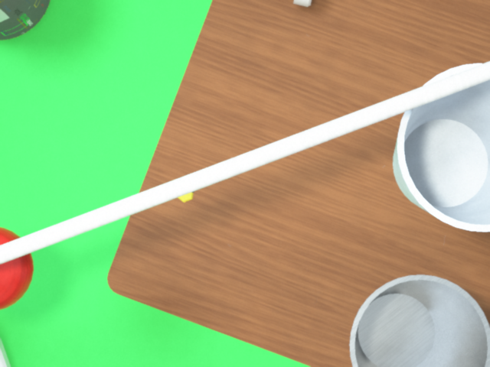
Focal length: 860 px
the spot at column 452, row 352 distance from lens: 550 mm
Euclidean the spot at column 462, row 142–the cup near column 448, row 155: 11 mm
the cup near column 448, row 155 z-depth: 486 mm
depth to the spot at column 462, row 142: 486 mm
